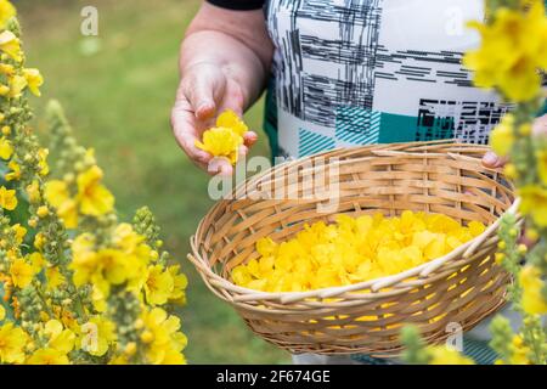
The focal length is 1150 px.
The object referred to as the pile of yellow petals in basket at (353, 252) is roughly 33 centimetres long.
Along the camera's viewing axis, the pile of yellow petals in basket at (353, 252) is 145 centimetres out.
